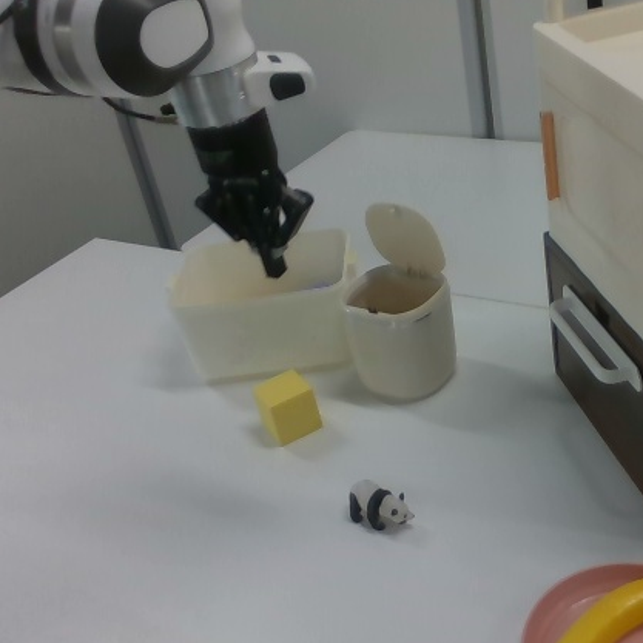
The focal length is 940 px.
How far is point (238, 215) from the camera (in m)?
0.919
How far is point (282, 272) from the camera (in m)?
0.960
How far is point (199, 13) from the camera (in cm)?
75.1
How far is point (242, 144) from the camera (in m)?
0.852
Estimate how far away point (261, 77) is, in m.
0.830
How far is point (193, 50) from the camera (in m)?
0.750
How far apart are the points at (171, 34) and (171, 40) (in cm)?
0.5
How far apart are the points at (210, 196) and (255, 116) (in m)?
0.110
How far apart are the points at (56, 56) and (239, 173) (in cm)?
19.0
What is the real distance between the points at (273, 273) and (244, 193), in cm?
9.2
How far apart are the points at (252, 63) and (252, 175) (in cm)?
10.0
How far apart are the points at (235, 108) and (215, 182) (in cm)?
10.6
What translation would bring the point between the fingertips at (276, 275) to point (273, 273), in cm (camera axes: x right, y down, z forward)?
0.0, 0.0, -1.5
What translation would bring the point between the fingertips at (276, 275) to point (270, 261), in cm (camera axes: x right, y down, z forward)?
-0.2, -1.2, -2.4
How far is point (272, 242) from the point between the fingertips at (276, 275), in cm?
4.8
